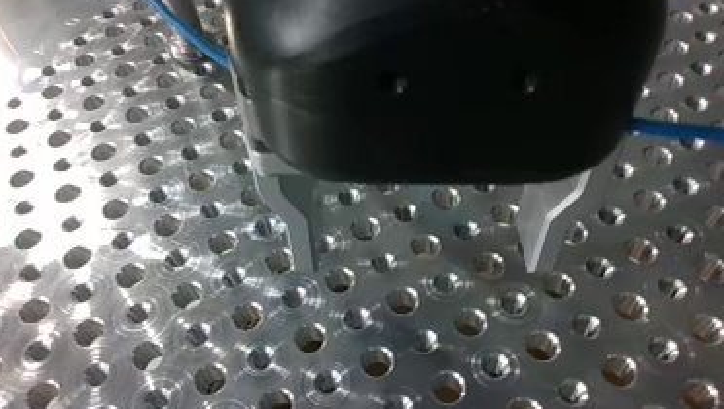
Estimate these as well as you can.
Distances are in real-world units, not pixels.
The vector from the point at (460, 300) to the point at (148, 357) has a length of 8.9 centimeters.
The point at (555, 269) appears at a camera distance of 17.2 centimeters.
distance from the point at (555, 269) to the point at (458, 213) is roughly 3.5 centimeters
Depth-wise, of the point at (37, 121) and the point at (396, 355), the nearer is the point at (396, 355).
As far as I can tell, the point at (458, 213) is 18.8 centimeters from the camera.
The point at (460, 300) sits 16.8 centimeters from the camera.
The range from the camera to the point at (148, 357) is 16.5 centimeters.
